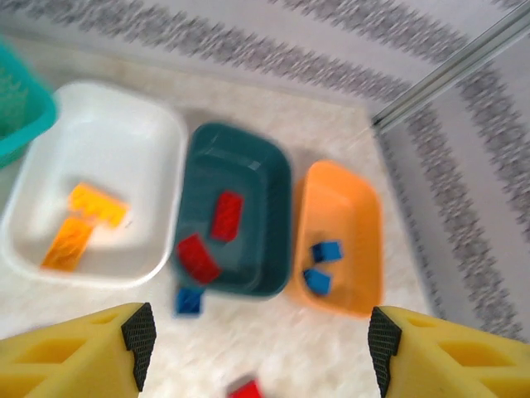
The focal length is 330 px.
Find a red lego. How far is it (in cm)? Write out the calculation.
Pixel: (225, 227)
Edge pixels: (222, 240), (233, 192)
Size in pixels = sqrt((233 - 222)^2 + (240 - 192)^2) = 49 px
Physical size: about 7.5 cm
Depth = focal length * physical size / size in pixels = 330 * 7.5 / 49 = 50.5 cm
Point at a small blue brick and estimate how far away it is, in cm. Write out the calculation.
Pixel: (317, 281)
Edge pixels: (317, 270), (317, 293)
Size in pixels = 293 - 270 = 23 px
Physical size: about 3.4 cm
Depth = focal length * physical size / size in pixels = 330 * 3.4 / 23 = 48.8 cm
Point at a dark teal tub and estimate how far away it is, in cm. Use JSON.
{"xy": [230, 159], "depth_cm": 54.0}
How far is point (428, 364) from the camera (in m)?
0.063
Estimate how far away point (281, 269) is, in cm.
45.0
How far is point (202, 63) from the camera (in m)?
0.560
